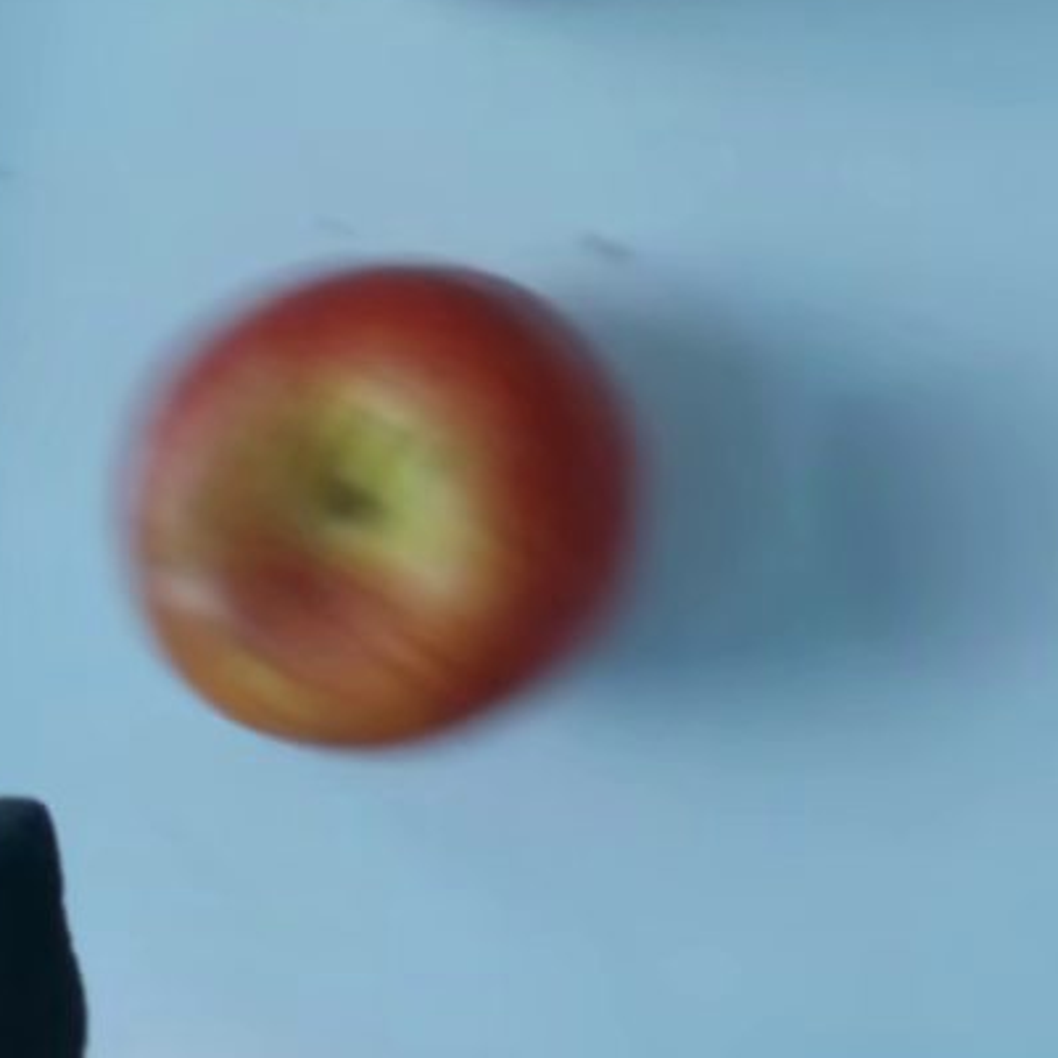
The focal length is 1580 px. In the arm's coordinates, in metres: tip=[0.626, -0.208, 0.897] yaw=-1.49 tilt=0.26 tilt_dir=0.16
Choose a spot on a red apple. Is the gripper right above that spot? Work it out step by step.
Red apple: pixel (381, 476)
Where the gripper would land: (672, 477)
Offset right in the image ≈ -0.040 m
Offset up in the image ≈ 0.011 m
Image right, in the arm's axes = (cos(yaw), sin(yaw)) = (cos(-1.49), sin(-1.49)) = (0.081, -0.997)
Image up, in the arm's axes = (-sin(yaw), cos(yaw)) = (0.997, 0.081)
Move = offset right * image right + offset up * image up = -0.040 * (0.081, -0.997) + 0.011 * (0.997, 0.081) = (0.008, 0.041) m
Target = tip + move = (0.626, -0.208) + (0.008, 0.041) = (0.634, -0.167) m
Distance to move = sqrt(0.008^2 + 0.041^2) = 0.042 m
Lined up (within 0.02 m)? 0.042 >= 0.02, so no
